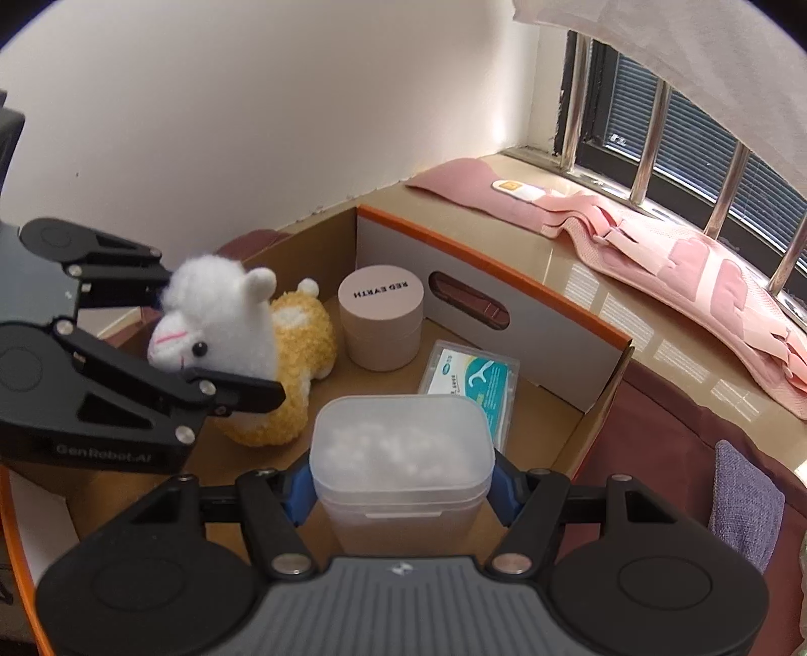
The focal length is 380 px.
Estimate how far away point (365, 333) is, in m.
0.227
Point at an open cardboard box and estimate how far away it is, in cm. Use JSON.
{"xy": [484, 267], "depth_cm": 22.6}
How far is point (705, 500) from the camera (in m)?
0.176
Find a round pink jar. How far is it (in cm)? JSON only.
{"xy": [381, 323], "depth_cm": 21.8}
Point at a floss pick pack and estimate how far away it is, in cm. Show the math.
Pixel: (474, 379)
Edge pixels: (421, 382), (512, 406)
Apparent size = sqrt((512 - 421)^2 + (406 - 382)^2) = 94 px
True size ≈ 5.5 cm
Depth = focal length * true size / apparent size = 380 * 5.5 / 94 = 22.2 cm
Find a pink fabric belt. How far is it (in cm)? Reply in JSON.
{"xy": [681, 267], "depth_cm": 35.0}
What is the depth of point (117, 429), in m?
0.085
